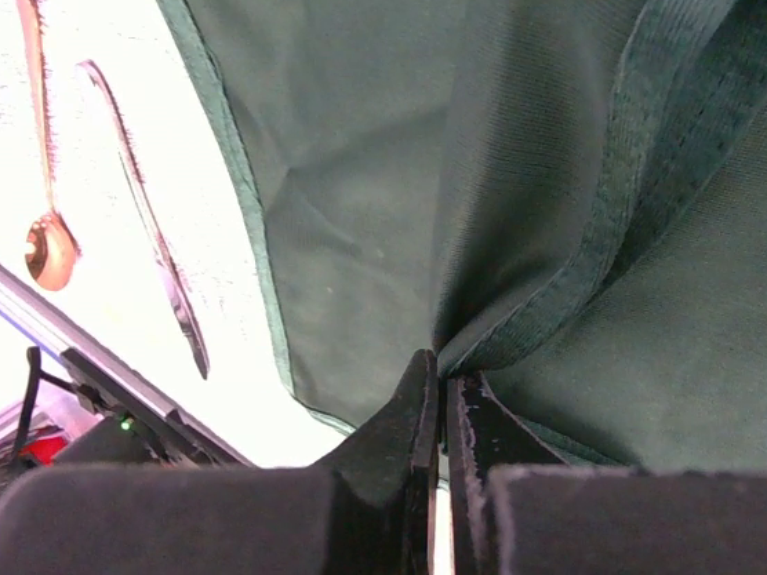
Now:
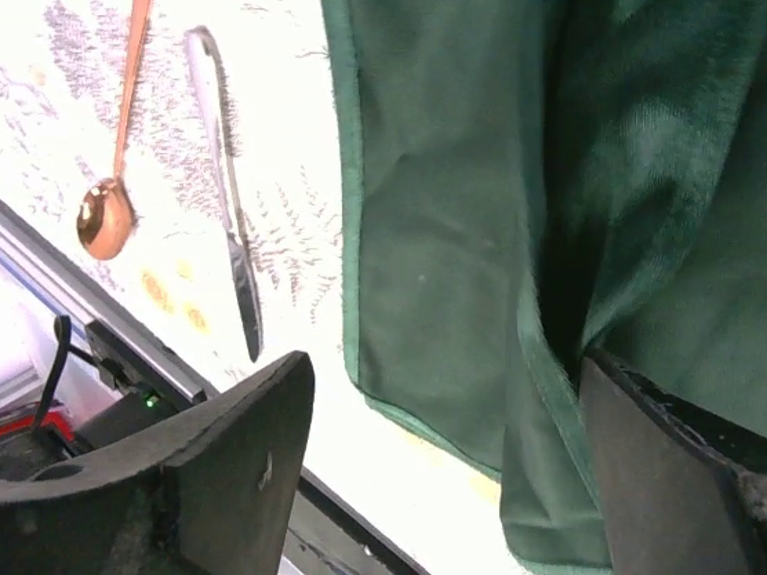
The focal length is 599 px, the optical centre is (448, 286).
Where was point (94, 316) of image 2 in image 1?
[69, 344]
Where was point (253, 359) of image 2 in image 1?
[204, 377]
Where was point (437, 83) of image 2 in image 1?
[296, 97]
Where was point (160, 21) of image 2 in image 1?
[53, 57]
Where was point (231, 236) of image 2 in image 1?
[158, 260]
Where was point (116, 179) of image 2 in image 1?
[53, 212]
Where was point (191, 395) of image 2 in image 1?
[164, 415]
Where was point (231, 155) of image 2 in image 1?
[140, 181]
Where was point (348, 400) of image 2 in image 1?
[292, 413]
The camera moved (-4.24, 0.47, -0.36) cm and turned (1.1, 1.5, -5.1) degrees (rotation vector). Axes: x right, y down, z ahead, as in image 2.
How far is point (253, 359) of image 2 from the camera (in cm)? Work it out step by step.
Same point in image 1: (204, 377)
Lens distortion: small
Corrected for the turn = (204, 377) rotated by (-1.1, -1.5, 5.1) degrees = (177, 367)
Parallax in x = 177 - 253 = -76 px
Pixels from centre = 177 - 448 = -271 px
Depth = (focal length * move right - pixels from centre * move ahead) / parallax = (599 * (-4.24) - (-271) * (-0.36)) / (-76) = (-2539.76 - 97.56) / (-76) = -2637.32 / (-76) = 34.7 cm
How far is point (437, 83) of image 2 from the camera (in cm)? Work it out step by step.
Same point in image 1: (296, 97)
Lens distortion: small
Corrected for the turn = (296, 97) rotated by (-1.1, -1.5, 5.1) degrees = (297, 95)
Parallax in x = 297 - 437 = -140 px
Pixels from centre = 297 - 448 = -151 px
Depth = (focal length * move right - pixels from centre * move ahead) / parallax = (599 * (-4.24) - (-151) * (-0.36)) / (-140) = (-2539.76 - 54.36) / (-140) = -2594.12 / (-140) = 18.5 cm
